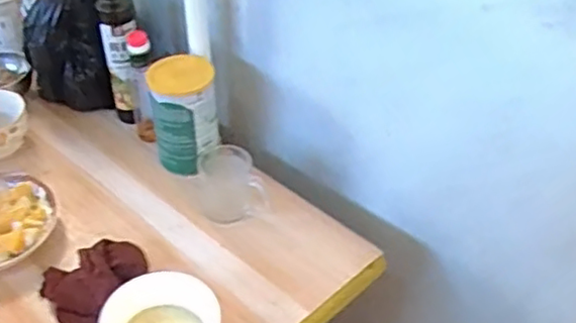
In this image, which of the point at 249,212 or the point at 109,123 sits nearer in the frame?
the point at 249,212

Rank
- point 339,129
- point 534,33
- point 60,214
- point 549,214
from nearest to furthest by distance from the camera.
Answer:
point 534,33, point 549,214, point 60,214, point 339,129

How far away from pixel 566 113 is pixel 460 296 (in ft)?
1.18

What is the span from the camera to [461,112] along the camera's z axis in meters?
0.90

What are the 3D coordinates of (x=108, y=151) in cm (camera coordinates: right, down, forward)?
(-28.3, -1.5, 106.4)

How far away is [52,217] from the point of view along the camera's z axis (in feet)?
3.02

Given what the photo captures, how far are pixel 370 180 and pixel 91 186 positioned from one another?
0.42m

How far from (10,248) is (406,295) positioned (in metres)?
0.61

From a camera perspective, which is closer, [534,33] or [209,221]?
[534,33]

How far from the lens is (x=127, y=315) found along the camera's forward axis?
2.649 ft

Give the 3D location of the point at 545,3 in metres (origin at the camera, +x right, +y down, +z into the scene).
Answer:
(0.266, -0.164, 0.749)

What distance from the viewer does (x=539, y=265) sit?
35.47 inches

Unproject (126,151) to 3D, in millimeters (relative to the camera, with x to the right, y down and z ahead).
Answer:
(-253, -15, 1062)

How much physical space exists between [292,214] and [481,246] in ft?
0.85

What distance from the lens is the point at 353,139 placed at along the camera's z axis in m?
1.04

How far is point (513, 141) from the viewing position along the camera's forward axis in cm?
85.2

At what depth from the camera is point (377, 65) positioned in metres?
0.95

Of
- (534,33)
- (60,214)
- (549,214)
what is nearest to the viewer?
(534,33)

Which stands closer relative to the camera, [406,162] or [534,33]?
[534,33]

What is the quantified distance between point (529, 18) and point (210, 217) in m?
0.48

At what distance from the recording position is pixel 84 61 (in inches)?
42.02

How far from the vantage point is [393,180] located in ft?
3.34

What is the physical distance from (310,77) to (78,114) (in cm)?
40.3
